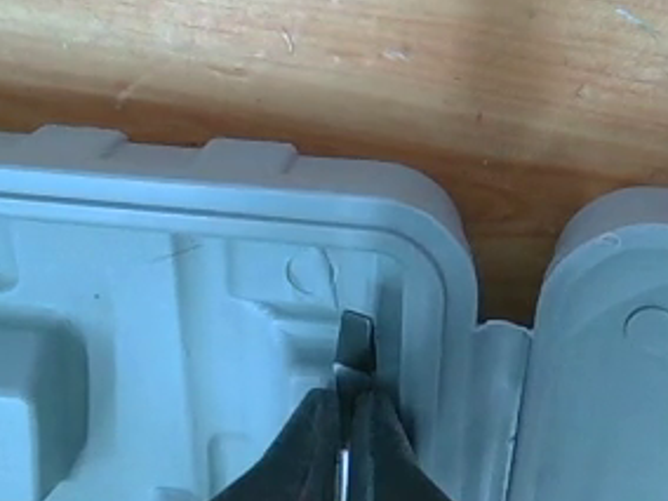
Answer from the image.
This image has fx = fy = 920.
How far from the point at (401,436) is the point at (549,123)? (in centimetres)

~5.0 centimetres

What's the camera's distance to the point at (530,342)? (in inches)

~5.5 inches

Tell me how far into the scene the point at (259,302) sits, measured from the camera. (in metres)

~0.153 metres

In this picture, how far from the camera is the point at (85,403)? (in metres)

~0.171 metres

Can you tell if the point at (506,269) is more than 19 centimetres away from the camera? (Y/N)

N

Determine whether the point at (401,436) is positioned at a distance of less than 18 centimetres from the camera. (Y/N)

Y

